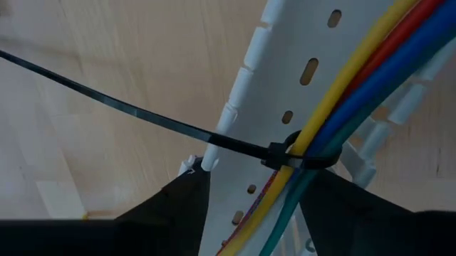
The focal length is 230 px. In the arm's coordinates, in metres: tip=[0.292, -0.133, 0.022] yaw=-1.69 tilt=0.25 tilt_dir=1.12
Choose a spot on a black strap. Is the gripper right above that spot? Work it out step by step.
Black strap: pixel (251, 149)
Where the gripper would land: (258, 149)
Error right in the image ~ 0.003 m
Error up in the image ~ 0.018 m
Image right, in the arm's axes = (cos(yaw), sin(yaw)) = (cos(-1.69), sin(-1.69)) = (-0.119, -0.993)
Image up, in the arm's axes = (-sin(yaw), cos(yaw)) = (0.993, -0.119)
Move = error right * image right + error up * image up = 0.003 * (-0.119, -0.993) + 0.018 * (0.993, -0.119) = (0.018, -0.005) m
Goal = tip + move = (0.292, -0.133) + (0.018, -0.005) = (0.310, -0.138) m
Distance to move = sqrt(0.018**2 + (-0.005)**2) = 0.019 m
Lined up (within 0.02 m)? 0.019 < 0.02, so yes
